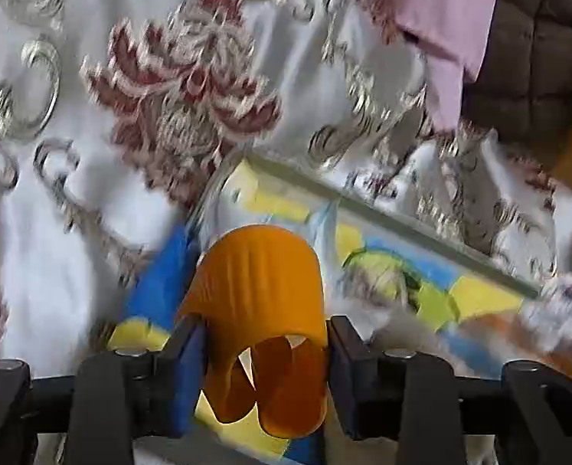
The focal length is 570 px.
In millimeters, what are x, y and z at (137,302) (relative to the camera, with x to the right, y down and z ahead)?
(-68, 33, 255)

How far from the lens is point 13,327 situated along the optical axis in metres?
0.240

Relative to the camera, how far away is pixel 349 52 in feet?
1.690

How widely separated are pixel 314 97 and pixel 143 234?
0.703 ft

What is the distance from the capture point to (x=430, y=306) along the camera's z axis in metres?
0.426

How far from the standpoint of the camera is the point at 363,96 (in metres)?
0.523

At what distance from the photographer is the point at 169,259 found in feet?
0.941

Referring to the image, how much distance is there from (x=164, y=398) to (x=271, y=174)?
1.121 ft

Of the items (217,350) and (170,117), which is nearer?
(217,350)

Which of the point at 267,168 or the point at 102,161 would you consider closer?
the point at 102,161

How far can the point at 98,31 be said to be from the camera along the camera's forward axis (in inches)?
14.83

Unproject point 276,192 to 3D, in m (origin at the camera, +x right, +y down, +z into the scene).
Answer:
(-0.007, -0.030, 0.433)

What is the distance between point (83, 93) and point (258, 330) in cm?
29.8

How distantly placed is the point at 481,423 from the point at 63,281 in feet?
0.769

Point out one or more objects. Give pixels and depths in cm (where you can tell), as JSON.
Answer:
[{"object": "grey tray", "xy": [420, 227]}, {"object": "orange ribbed cup", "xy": [260, 315], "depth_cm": 13.5}]

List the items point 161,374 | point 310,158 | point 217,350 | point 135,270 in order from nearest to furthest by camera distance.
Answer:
point 161,374 < point 217,350 < point 135,270 < point 310,158

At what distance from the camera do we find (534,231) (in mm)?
534

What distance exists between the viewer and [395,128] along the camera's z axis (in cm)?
57.4
